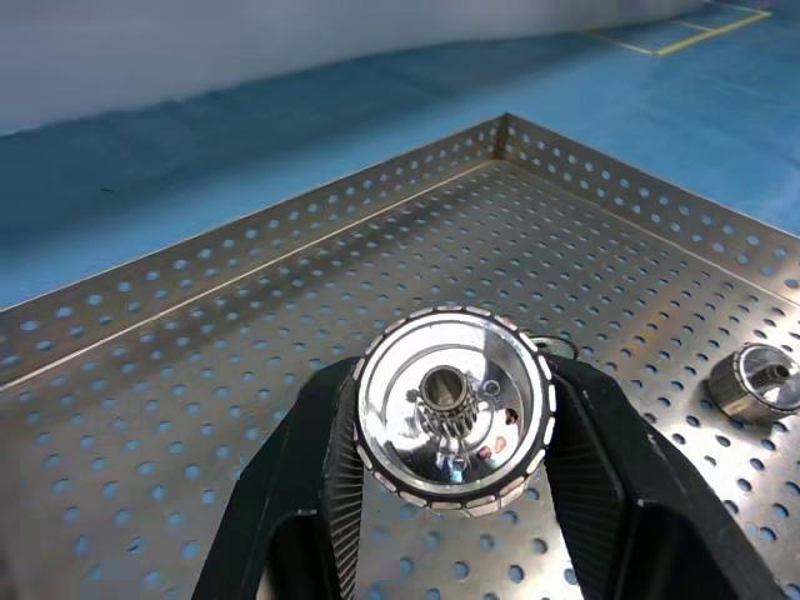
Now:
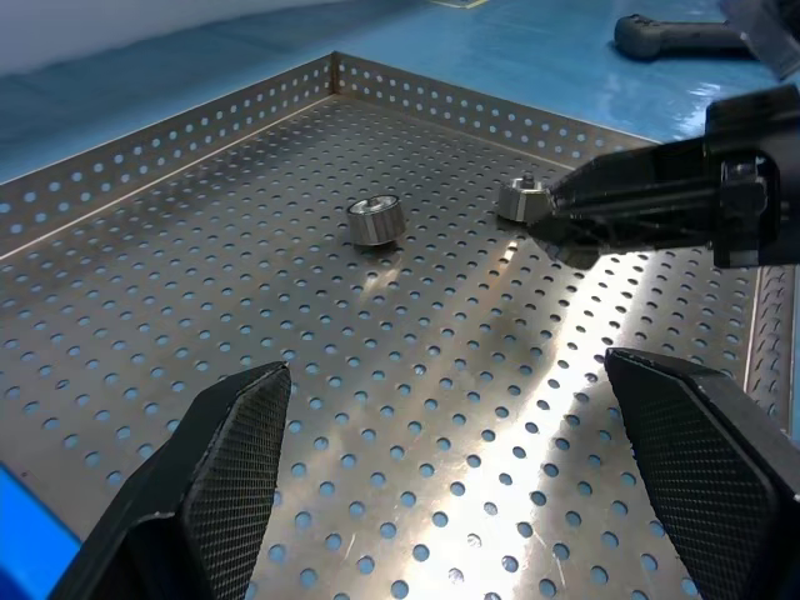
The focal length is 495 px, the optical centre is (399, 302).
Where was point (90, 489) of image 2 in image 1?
out of view
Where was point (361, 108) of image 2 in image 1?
[527, 181]
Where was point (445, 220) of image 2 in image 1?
[627, 373]
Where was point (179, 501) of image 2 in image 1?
on the gripper
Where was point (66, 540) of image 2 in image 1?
out of view
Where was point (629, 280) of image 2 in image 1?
out of view
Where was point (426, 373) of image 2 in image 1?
out of view
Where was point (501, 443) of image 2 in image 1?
out of view
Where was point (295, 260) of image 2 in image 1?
hidden
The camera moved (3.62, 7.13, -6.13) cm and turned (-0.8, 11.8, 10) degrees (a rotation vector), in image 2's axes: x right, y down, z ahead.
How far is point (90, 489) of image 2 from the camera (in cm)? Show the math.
In image 1: out of view, so can't triangulate
Depth by eye ≈ 19.3 cm
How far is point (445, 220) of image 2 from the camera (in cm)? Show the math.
In image 1: (627, 373)
Lens distortion: small
Without the rotation = (627, 373) rotated by (0.8, -11.8, -10) degrees = (520, 332)
Shift in y = 332 - 220 = 112 px
Pixels from centre = 332 - 302 = 30 px
Depth = (focal length × move down - pixels from centre × move ahead) / shift = (495 × 7.13 - 30 × (-6.13)) / 112 = (3529.35 - (-183.9)) / 112 = 3713.25 / 112 = 33.2 cm
